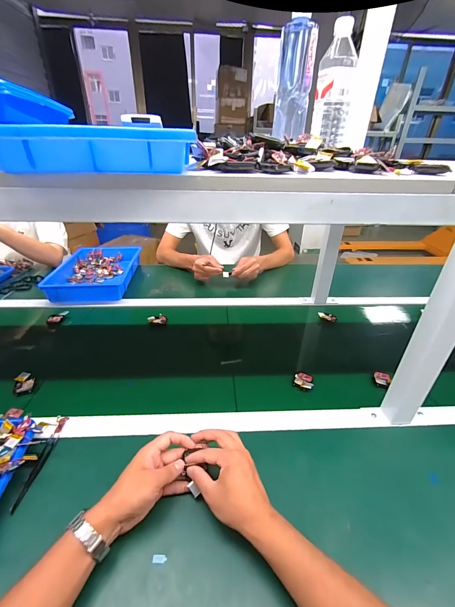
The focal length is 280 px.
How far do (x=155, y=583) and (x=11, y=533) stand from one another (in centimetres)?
20.6

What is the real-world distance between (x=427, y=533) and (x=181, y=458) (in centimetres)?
34.1

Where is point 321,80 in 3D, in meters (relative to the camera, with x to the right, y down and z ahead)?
(0.177, -0.418, 0.524)

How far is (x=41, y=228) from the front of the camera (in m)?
1.056

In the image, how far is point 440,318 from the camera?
1.324ft

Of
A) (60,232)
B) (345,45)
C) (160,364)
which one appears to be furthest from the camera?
(160,364)

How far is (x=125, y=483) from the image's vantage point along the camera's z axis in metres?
0.357

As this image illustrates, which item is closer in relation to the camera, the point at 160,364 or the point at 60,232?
the point at 60,232

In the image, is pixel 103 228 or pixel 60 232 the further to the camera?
pixel 103 228

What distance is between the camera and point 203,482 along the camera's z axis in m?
0.369

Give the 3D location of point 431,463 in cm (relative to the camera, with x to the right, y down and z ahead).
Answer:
(32.4, 25.3, 44.2)

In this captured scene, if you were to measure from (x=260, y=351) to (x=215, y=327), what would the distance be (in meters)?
0.224

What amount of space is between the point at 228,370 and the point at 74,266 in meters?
0.716

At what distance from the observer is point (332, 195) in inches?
13.46

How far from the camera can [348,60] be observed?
0.513 meters

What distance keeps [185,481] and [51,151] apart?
450mm

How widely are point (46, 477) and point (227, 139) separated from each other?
571 millimetres

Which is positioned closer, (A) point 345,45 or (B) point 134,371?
(A) point 345,45

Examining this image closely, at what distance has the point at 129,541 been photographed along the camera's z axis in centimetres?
35.7

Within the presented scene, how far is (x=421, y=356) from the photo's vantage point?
0.442 meters

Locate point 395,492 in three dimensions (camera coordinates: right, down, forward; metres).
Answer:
(0.244, 0.274, 0.404)

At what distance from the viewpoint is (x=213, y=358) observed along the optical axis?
1.215 meters

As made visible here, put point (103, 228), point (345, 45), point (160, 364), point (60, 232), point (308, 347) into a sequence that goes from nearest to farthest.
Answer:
point (345, 45) → point (308, 347) → point (60, 232) → point (160, 364) → point (103, 228)
